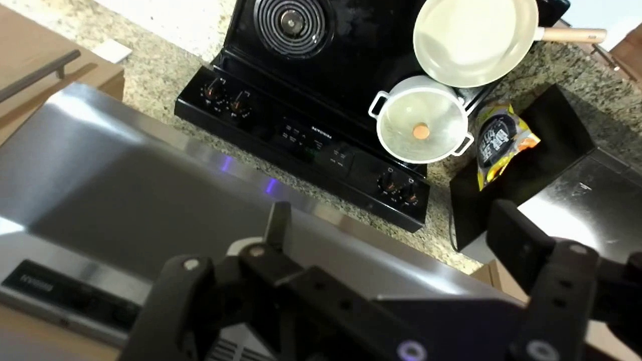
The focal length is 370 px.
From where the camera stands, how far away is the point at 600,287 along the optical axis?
0.368ft

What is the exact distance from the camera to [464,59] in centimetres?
99.3

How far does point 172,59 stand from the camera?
109.7 centimetres

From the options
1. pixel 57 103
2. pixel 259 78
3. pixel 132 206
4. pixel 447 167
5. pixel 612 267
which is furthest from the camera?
pixel 447 167

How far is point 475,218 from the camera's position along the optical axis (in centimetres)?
100.5

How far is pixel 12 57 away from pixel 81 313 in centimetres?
39.6

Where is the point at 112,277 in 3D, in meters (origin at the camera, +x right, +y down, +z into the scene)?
(-0.231, 0.104, 0.404)

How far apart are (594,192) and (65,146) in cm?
94.4

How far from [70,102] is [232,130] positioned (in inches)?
23.62

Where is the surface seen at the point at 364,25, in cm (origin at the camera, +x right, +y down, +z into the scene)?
(10.8, -40.9, 96.2)

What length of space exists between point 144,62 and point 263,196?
886 millimetres

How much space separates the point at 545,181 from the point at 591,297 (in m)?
0.846

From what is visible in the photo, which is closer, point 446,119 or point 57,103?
point 57,103

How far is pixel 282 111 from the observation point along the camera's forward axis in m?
1.036

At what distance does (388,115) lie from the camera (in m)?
1.005

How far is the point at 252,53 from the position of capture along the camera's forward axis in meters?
1.060

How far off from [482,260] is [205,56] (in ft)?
3.390

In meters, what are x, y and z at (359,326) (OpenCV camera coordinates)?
(0.008, 0.030, 0.077)

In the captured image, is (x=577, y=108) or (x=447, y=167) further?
(x=447, y=167)

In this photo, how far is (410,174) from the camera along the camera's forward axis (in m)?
1.094

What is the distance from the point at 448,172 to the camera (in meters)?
1.226

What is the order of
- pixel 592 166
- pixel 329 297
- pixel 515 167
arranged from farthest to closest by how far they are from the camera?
1. pixel 515 167
2. pixel 592 166
3. pixel 329 297

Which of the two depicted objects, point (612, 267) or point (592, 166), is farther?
point (592, 166)
